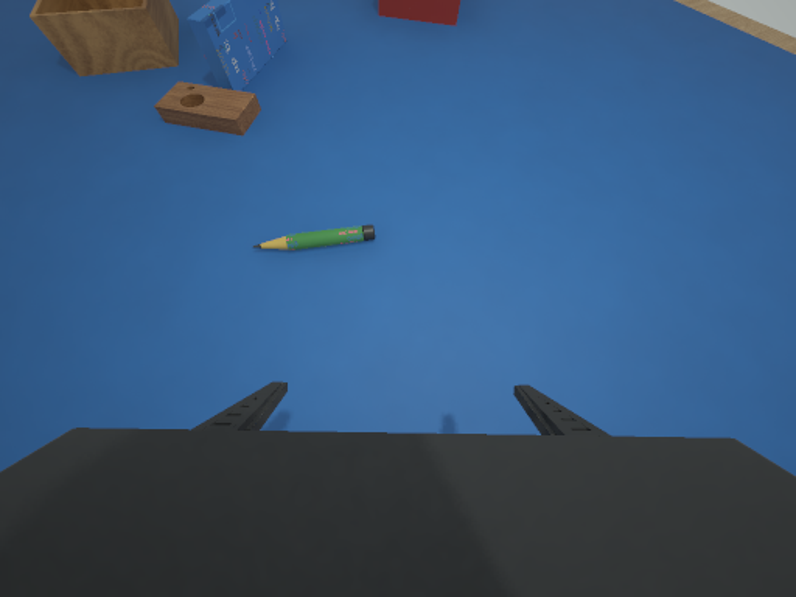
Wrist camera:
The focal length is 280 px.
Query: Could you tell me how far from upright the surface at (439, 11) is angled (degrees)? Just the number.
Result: 0
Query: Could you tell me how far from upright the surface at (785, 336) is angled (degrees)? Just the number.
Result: 90
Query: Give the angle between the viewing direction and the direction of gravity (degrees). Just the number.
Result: 26
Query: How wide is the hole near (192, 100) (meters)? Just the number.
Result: 0.025
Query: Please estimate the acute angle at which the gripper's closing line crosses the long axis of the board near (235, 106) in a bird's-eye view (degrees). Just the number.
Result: 10
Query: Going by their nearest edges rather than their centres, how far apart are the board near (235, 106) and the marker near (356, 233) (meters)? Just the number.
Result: 0.161
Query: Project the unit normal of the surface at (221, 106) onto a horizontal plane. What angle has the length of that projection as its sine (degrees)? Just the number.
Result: 0
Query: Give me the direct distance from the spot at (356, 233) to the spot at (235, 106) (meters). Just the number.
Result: 0.217
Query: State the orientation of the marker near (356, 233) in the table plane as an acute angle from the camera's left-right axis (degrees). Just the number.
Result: 11
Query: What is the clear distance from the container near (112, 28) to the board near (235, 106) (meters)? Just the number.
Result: 0.077
